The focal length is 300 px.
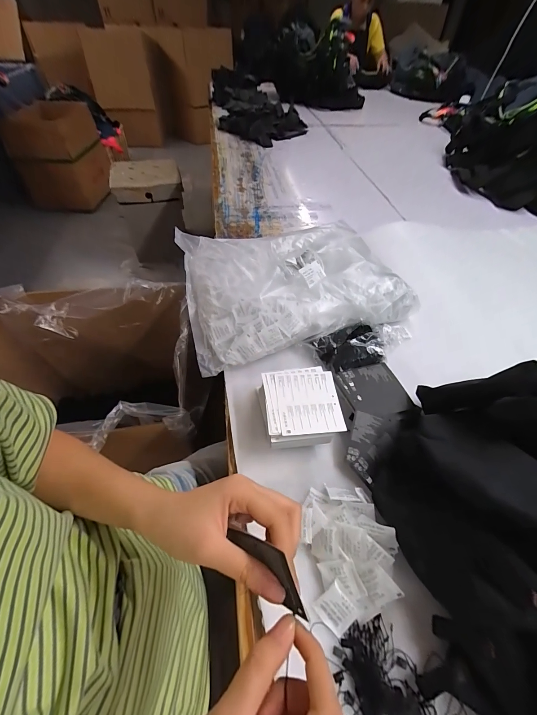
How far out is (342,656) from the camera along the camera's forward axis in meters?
0.309

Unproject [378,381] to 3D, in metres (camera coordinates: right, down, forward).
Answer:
(0.185, 0.041, 0.497)

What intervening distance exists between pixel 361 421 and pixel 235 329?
0.856ft

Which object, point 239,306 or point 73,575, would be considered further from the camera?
point 239,306

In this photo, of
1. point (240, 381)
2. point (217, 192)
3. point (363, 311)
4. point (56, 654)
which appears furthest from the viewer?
point (217, 192)

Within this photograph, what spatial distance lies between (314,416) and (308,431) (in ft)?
0.091

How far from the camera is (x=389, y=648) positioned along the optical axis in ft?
1.031

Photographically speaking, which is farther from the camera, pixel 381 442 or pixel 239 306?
pixel 239 306

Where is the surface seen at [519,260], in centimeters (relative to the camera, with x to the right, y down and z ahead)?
(86.8, -33.4, 101.9)

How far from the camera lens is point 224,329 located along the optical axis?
530 mm

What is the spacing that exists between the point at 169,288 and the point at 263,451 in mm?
669

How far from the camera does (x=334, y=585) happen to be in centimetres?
33.3

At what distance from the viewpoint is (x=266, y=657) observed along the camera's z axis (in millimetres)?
171

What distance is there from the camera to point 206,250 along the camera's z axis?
63.8 centimetres

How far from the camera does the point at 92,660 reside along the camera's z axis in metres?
0.222

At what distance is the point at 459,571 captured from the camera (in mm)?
276

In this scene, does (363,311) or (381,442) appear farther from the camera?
(363,311)

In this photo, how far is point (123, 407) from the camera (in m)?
0.632

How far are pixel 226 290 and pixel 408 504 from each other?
44.3 centimetres

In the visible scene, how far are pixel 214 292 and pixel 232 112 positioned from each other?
1642 millimetres

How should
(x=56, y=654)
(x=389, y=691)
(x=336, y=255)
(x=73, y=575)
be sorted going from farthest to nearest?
(x=336, y=255) > (x=389, y=691) > (x=73, y=575) > (x=56, y=654)

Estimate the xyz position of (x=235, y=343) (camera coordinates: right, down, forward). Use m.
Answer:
(-0.060, -0.025, 0.528)

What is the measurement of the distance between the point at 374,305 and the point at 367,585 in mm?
467
